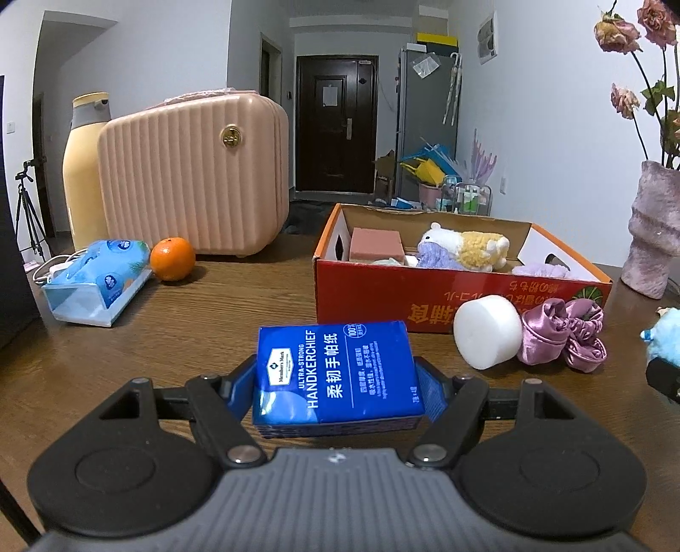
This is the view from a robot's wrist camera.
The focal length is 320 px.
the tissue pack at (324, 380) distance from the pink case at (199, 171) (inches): 14.4
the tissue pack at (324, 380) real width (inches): 2.7
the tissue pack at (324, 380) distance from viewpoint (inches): 5.1
